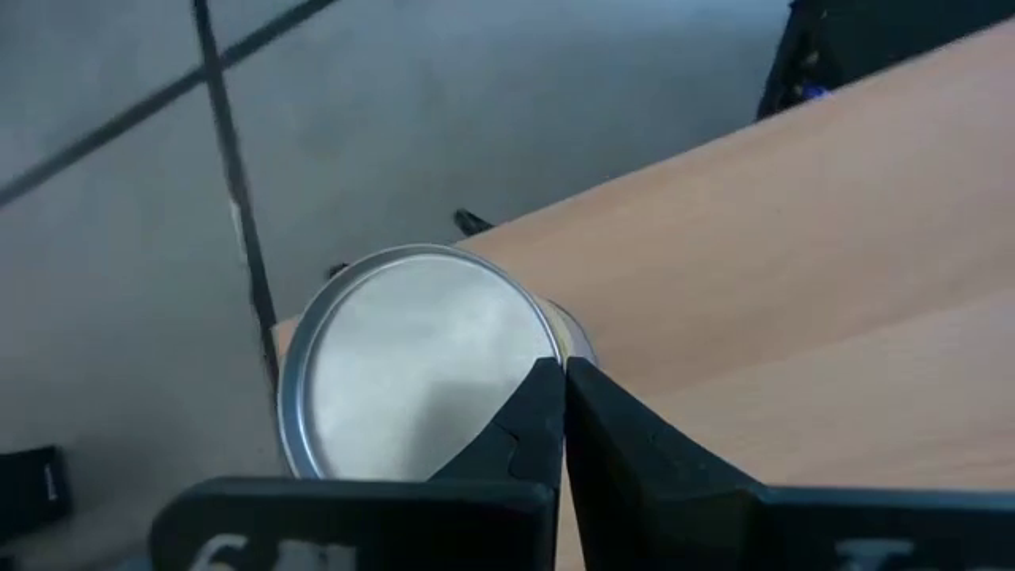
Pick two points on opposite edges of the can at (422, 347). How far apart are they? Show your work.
Real size ≈ 7.2 cm
Endpoints: (283, 446), (515, 282)
Apparent size = √((515 - 283)² + (446 - 282)²) = 284 px
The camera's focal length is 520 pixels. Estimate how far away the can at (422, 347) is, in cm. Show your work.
Depth = focal length × real size / apparent size = 520 × 7.2 / 284 = 13.2 cm
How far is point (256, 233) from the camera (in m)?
1.54
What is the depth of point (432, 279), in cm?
12.8
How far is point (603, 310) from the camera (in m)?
0.26
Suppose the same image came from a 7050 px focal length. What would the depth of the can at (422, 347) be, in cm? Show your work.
Depth = focal length × real size / apparent size = 7050 × 7.2 / 284 = 178.7 cm
